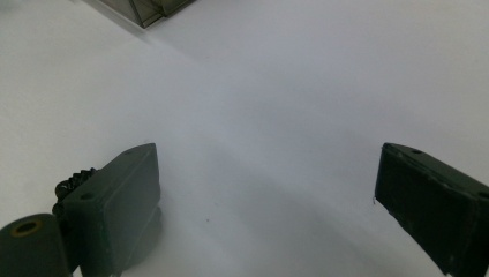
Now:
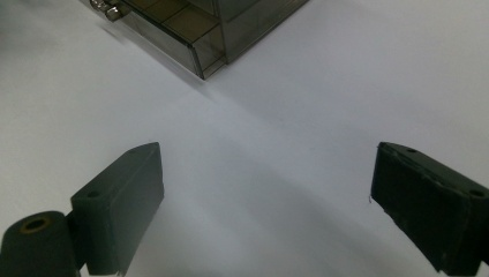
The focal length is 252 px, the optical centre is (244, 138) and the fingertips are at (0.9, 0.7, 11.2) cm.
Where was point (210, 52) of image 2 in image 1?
[150, 6]
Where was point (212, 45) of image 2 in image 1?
[153, 1]
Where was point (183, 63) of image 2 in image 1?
[125, 15]
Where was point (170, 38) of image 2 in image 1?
out of view
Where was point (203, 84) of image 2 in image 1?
[144, 33]
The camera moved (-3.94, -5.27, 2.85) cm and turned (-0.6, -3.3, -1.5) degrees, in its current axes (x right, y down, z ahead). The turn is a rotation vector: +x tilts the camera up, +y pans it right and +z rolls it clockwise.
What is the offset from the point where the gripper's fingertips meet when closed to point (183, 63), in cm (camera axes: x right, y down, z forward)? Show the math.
Match in image 1: (125, 15)
Lens distortion: small
Without the rotation = (125, 15) rotated by (0.6, 3.3, 1.5) degrees = (145, 12)
Parallax in y = 12 − 63 = -51 px
Pixels from centre = 12 − 138 = -126 px
Depth = (focal length × move down − pixels from centre × move ahead) / parallax = (252 × (-5.27) − (-126) × 2.85) / (-51) = (-1328.04 − (-359.1)) / (-51) = -968.94 / (-51) = 19.0 cm
Right of the camera = (x − centre x) × depth / focal length = (183 − 244) × 19.0 / 252 = -4.6 cm
Down from the camera = (y − centre y) × depth / focal length = (63 − 138) × 19.0 / 252 = -5.7 cm
From the fingertips = (right, down, depth) − fingertips = (-4.6, -5.7, 19.0) − (0.9, 0.7, 11.2) = (-5.5, -6.4, 7.8) cm
Between the fingers? no
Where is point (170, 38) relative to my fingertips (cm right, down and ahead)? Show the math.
Match in image 1: out of view, so can't triangulate
Depth ≈ 17.0 cm
Right of the camera = (x − centre x) × depth / focal length = (170 − 244) × 17.0 / 252 = -5.0 cm
Down from the camera = (y − centre y) × depth / focal length = (38 − 138) × 17.0 / 252 = -6.7 cm
From the fingertips = (right, down, depth) − fingertips = (-5.0, -6.7, 17.0) − (0.9, 0.7, 11.2) = (-5.9, -7.4, 5.8) cm
Between the fingers? no
